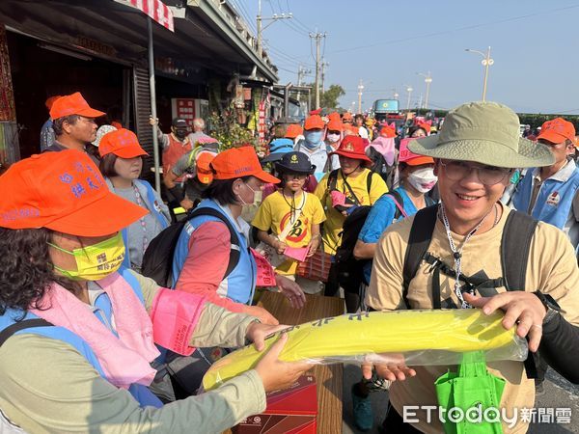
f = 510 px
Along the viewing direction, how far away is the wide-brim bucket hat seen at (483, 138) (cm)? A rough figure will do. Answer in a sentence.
Along the camera's viewing axis, the wide-brim bucket hat seen at (483, 138) is 120 cm out.

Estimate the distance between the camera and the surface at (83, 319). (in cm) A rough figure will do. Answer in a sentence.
From the viewpoint of this photo, the surface at (83, 319) is 110 cm away.

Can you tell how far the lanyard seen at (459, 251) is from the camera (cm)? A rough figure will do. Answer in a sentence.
The estimated depth of the lanyard seen at (459, 251) from the camera is 127 cm.

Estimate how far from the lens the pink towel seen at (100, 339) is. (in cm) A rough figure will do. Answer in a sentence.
From where the picture was taken, the pink towel seen at (100, 339) is about 112 cm away.

